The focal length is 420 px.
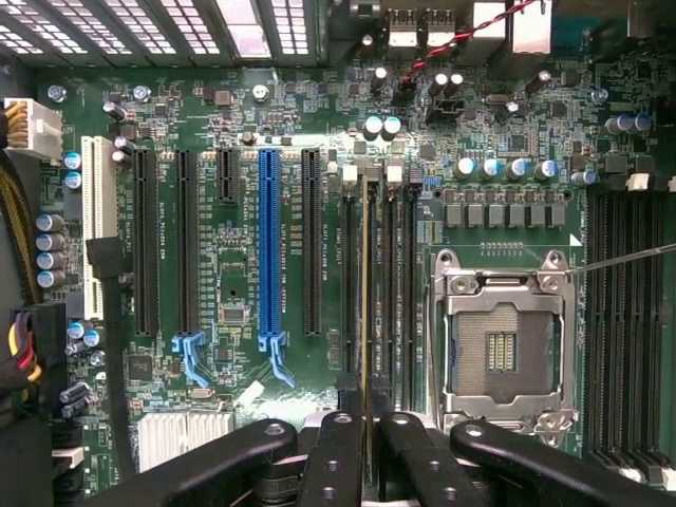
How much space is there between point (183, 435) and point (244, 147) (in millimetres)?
144

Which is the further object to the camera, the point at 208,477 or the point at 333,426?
the point at 333,426

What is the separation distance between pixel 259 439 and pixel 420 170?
5.36 inches

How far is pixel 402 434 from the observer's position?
0.101 metres

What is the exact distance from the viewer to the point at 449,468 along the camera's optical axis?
0.274 ft

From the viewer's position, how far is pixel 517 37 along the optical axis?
178 mm

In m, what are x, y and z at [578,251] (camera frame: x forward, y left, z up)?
(0.210, -0.123, 0.004)

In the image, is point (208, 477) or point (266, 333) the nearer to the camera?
point (208, 477)

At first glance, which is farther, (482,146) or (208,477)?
(482,146)

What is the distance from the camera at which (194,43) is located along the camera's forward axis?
0.182 meters

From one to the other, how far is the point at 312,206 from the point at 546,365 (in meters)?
0.142

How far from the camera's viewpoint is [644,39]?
0.611 ft

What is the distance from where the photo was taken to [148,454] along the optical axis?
7.82 inches

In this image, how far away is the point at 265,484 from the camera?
9.3 centimetres

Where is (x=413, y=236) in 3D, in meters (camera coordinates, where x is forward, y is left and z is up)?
(0.205, -0.038, 0.011)

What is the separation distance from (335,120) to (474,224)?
0.280 feet

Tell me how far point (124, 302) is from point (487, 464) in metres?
0.181

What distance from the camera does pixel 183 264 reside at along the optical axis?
0.203 m

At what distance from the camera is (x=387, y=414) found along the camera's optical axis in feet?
0.386

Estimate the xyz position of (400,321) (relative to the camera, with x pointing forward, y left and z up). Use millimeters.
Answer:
(207, -32, -31)

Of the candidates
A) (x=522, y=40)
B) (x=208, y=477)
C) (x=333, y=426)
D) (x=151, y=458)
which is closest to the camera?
(x=208, y=477)

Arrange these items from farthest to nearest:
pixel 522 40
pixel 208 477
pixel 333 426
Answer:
1. pixel 522 40
2. pixel 333 426
3. pixel 208 477

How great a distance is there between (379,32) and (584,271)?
0.157 meters
